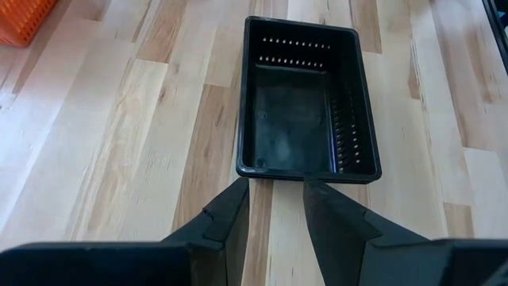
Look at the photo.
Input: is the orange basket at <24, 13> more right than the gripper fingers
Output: No.
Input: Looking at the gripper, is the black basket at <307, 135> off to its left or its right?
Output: Right.
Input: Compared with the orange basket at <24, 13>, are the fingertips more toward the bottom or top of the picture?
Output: Bottom.
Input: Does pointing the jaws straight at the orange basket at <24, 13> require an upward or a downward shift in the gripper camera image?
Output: Up.
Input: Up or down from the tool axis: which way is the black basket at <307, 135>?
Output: Down.
